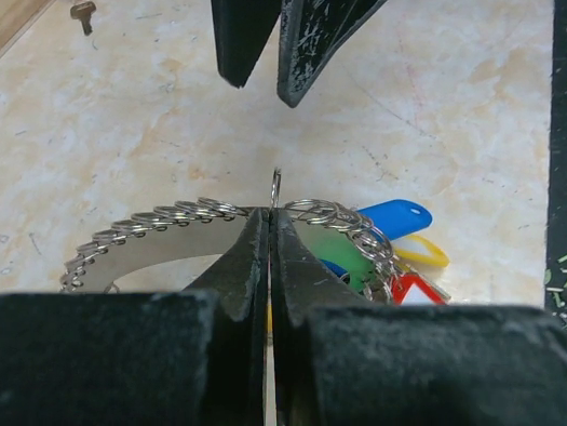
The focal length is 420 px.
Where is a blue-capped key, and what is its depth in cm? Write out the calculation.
Position in the image: (399, 217)
Edges: (391, 200), (402, 236)
Size in pixels = sqrt((402 - 391)^2 + (236 - 200)^2) = 38 px
Actual size ≈ 1.8 cm
Distance = focal length * actual size / size in pixels = 420 * 1.8 / 38 = 19.9 cm
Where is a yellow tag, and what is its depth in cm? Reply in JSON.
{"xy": [413, 248], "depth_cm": 22.3}
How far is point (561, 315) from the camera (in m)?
0.22
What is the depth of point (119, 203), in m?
0.27
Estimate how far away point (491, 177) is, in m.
0.25
